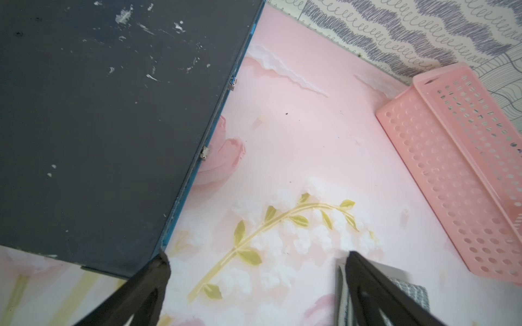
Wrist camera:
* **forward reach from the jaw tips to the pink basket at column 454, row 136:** 19.8 centimeters
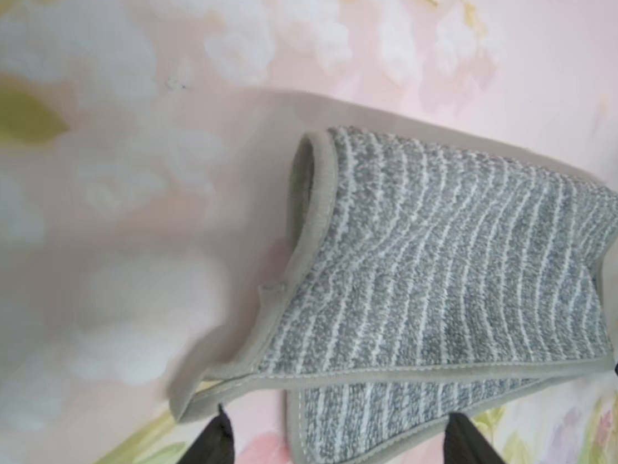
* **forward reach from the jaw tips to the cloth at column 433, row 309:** 7.1 centimeters
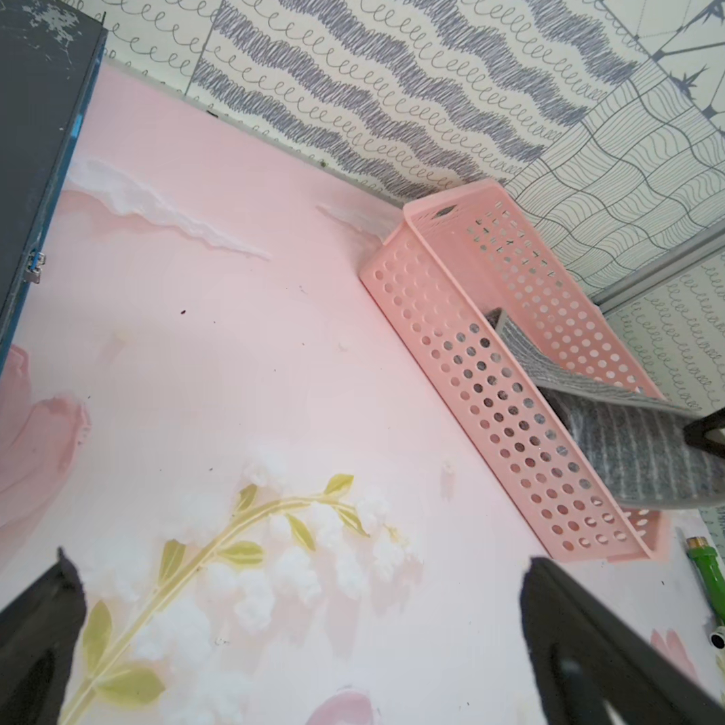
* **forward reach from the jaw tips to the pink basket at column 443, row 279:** 31.2 centimeters
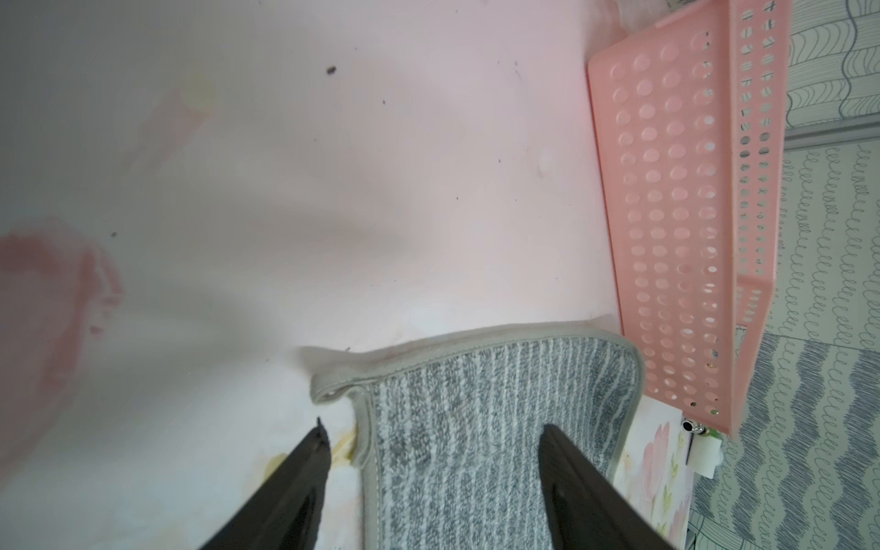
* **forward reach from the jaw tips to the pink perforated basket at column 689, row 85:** 15.4 centimeters
